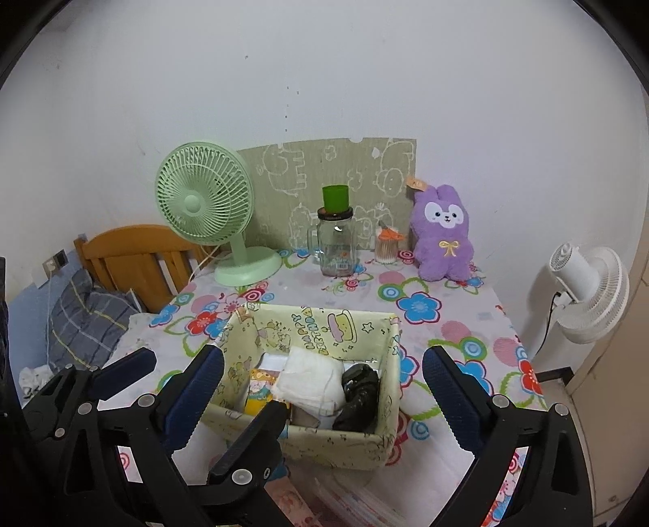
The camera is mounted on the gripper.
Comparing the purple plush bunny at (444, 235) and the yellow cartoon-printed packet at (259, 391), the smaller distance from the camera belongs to the yellow cartoon-printed packet.
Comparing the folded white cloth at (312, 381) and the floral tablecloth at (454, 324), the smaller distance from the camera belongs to the folded white cloth.
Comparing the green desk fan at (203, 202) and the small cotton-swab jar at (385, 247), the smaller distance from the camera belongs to the green desk fan.
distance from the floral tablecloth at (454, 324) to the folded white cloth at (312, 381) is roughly 265 millimeters
